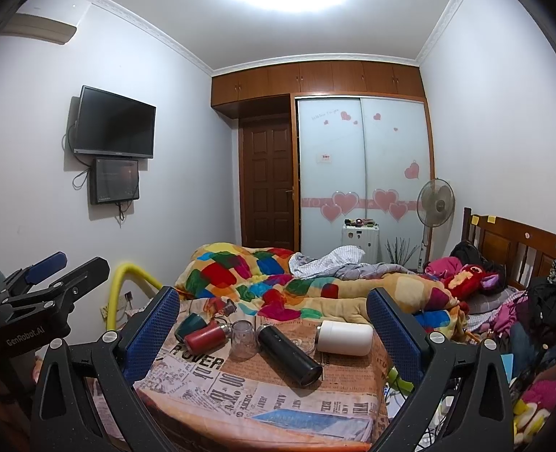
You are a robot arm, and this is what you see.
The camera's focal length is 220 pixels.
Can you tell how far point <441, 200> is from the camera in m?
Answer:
The camera is 1.51 metres from point <441, 200>.
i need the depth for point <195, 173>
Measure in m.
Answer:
Roughly 2.22 metres.
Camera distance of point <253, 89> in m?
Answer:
Point <253, 89> sits about 2.24 metres away.
